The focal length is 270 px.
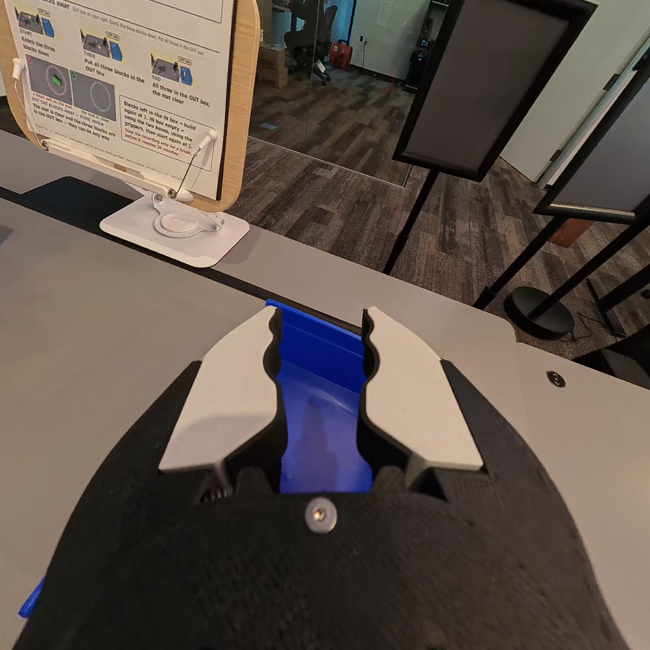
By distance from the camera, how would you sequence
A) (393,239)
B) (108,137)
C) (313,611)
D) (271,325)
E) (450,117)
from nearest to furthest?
1. (313,611)
2. (271,325)
3. (108,137)
4. (450,117)
5. (393,239)

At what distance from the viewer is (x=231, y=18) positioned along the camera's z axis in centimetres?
27.3

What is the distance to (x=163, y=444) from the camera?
6.7 cm

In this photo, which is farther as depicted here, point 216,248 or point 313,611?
point 216,248

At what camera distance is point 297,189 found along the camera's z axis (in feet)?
7.132

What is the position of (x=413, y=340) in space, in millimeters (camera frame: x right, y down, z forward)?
(34, 6, 104)

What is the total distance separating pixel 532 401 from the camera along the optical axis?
0.466 m

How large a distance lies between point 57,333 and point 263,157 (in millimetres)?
2556

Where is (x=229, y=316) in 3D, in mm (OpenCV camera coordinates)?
(-149, -13, 424)

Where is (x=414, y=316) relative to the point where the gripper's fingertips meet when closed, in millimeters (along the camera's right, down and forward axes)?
(165, -10, 354)

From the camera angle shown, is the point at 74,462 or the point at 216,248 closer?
the point at 74,462

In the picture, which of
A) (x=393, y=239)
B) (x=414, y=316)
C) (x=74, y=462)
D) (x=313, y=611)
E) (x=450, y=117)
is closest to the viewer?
(x=313, y=611)

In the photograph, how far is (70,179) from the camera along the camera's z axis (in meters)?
0.556

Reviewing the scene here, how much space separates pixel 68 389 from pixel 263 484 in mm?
390

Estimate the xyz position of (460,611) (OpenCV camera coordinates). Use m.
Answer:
(0.020, 0.042, 0.040)

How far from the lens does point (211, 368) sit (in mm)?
90

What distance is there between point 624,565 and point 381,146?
3.648m

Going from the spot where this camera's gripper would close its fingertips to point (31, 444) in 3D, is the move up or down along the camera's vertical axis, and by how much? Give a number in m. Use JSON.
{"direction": "down", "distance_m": 0.130}

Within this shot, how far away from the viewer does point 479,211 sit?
8.249ft

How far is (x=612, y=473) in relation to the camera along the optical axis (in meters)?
0.410

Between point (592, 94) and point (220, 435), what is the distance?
4.328 meters

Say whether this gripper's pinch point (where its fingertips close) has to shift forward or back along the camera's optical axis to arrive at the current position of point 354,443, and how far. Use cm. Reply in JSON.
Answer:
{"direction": "forward", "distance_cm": 19.4}

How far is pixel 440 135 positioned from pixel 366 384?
0.772 metres

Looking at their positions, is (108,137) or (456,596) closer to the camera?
(456,596)

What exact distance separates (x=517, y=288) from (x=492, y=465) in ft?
6.631

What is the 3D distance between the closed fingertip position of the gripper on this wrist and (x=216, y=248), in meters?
0.432

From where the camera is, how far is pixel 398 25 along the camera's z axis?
4.985m
